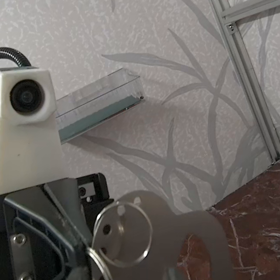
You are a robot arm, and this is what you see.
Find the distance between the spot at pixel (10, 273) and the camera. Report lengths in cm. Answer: It's 18 cm away.
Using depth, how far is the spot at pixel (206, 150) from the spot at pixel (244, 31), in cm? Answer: Roughly 31 cm.
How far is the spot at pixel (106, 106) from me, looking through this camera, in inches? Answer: About 25 in from the camera.
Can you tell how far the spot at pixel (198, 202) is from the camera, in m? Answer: Somewhere near 0.86 m.
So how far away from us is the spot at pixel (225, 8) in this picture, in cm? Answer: It's about 77 cm away.
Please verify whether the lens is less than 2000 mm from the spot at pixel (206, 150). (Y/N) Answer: Y
